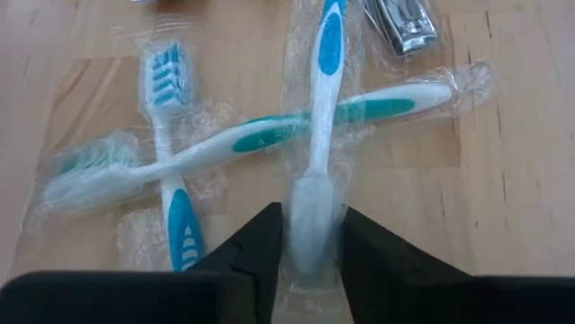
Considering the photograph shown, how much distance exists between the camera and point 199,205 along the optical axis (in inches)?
4.66

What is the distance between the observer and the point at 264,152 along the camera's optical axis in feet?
0.398

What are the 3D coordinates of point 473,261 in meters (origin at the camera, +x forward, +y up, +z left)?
(0.102, -0.034, -0.067)

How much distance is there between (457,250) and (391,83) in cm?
7.0

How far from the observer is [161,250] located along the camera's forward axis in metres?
0.115

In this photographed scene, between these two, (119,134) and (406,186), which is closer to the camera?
(406,186)

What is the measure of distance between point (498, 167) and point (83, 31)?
20.6cm

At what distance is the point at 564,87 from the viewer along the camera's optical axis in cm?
11.5

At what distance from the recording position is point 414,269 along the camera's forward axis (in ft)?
0.197

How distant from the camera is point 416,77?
0.123 meters

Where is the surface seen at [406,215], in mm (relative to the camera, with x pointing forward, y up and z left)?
(108, -19, -45)

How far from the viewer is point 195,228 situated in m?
0.111

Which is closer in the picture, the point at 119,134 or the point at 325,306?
the point at 325,306

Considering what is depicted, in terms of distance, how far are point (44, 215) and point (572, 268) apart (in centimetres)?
20.5

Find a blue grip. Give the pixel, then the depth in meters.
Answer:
(331, 47), 0.115 meters

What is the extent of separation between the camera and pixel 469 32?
0.126 meters

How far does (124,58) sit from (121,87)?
0.017m

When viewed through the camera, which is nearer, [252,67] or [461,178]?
[461,178]
